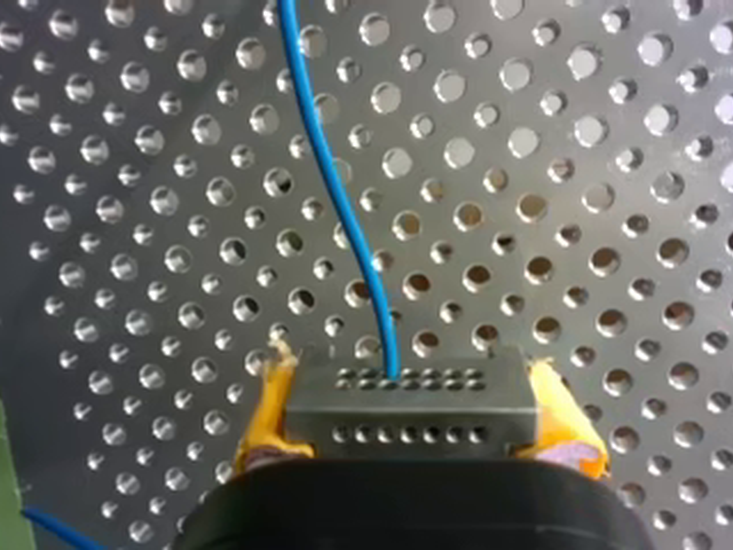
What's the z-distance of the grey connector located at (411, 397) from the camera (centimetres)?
Close to 11.2 centimetres.

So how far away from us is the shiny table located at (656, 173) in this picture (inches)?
I'd estimate 8.1 inches.

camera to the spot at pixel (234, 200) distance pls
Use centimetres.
I'd estimate 23.2 centimetres.

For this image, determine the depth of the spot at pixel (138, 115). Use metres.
0.232 metres from the camera.

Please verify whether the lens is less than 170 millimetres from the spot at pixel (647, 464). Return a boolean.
false

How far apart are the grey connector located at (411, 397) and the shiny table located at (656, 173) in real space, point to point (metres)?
Just about 0.134 metres.

